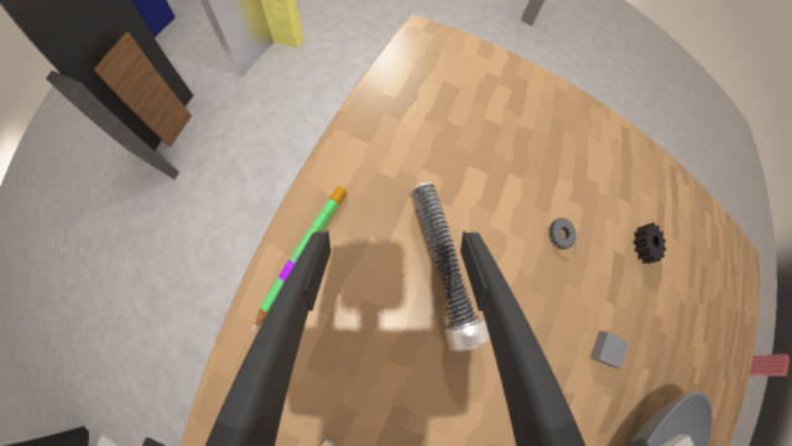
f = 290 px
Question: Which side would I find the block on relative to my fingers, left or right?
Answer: Right.

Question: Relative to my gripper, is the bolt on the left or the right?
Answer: Right.

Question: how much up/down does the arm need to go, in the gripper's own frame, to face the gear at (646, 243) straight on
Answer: Down: 5.3 cm.

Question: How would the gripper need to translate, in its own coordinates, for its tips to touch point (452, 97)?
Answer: Right: 5.7 cm; up: 5.4 cm; forward: 18.2 cm.

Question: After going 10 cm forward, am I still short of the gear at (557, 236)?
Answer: Nope.

